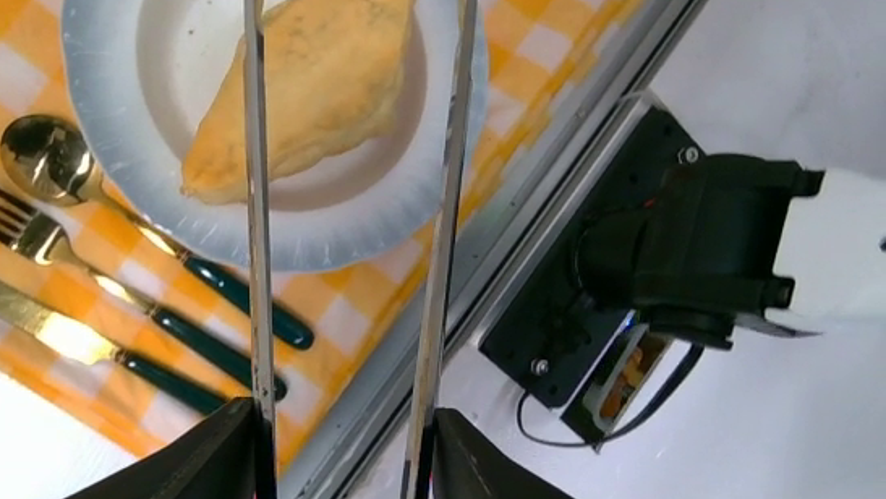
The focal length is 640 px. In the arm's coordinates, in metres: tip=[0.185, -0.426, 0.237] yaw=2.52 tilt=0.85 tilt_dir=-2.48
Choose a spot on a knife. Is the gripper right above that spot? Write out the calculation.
Knife: pixel (73, 339)
Where the gripper would land: (241, 344)
Offset right in the picture ≈ -0.086 m
Offset up in the picture ≈ 0.005 m
Picture right, in the arm's axes = (cos(yaw), sin(yaw)) = (cos(2.52), sin(2.52)) = (-0.813, 0.582)
Picture up, in the arm's axes = (-sin(yaw), cos(yaw)) = (-0.582, -0.813)
Move = offset right × picture right + offset up × picture up = -0.086 × (-0.813, 0.582) + 0.005 × (-0.582, -0.813) = (0.067, -0.054) m
Target = tip + move = (0.185, -0.426) + (0.067, -0.054) = (0.252, -0.480) m
Length of the move = √(0.067² + (-0.054)²) = 0.086 m
Lined up (within 0.02 m)? 0.086 ≥ 0.02, so no
